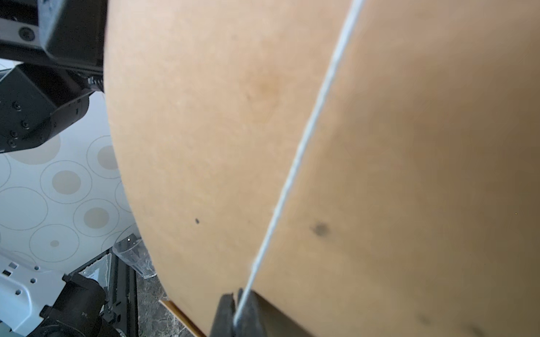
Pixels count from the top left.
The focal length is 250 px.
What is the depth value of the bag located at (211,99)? 0.064m
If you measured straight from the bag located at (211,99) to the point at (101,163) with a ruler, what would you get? 0.630m
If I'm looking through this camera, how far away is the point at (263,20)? 0.050m
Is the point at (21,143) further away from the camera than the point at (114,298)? no
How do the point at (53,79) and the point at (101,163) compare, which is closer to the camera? the point at (53,79)
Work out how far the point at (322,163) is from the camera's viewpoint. 0.058m
